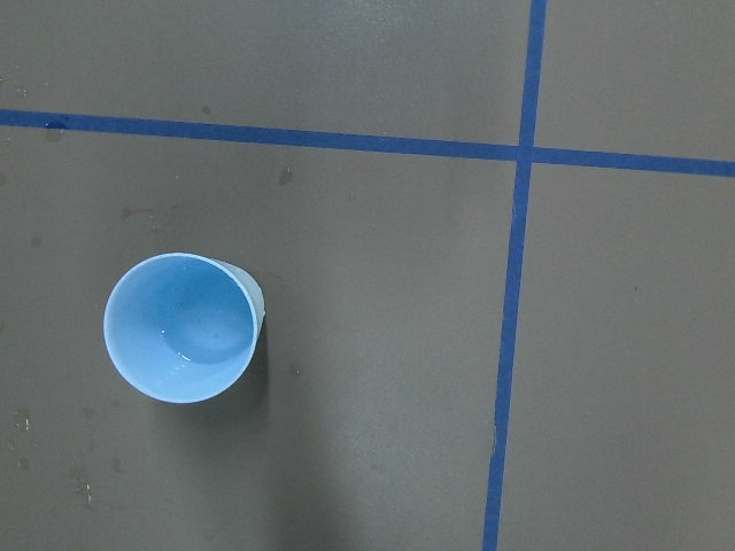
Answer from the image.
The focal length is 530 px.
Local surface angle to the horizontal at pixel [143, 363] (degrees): 88
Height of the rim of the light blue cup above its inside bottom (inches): 3
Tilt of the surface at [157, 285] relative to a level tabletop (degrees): 83
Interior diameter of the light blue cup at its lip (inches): 3
